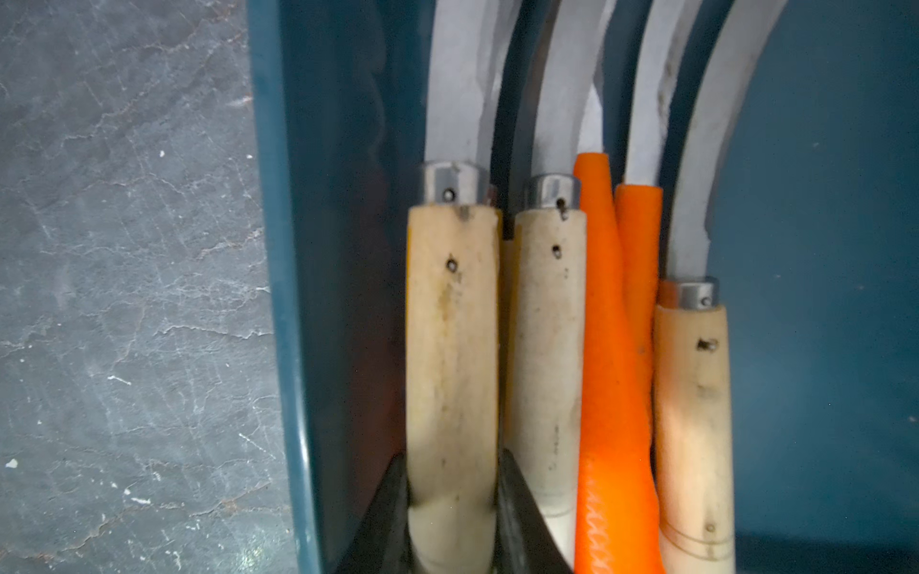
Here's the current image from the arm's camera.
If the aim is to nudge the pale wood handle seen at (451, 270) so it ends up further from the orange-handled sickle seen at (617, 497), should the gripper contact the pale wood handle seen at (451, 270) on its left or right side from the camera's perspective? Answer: right
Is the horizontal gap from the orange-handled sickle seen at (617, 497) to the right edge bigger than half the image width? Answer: no
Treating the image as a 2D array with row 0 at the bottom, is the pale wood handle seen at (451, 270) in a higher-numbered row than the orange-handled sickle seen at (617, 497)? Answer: yes
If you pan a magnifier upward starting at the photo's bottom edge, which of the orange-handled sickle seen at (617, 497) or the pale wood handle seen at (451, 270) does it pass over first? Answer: the orange-handled sickle
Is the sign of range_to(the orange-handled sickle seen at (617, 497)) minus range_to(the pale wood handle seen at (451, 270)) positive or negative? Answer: positive
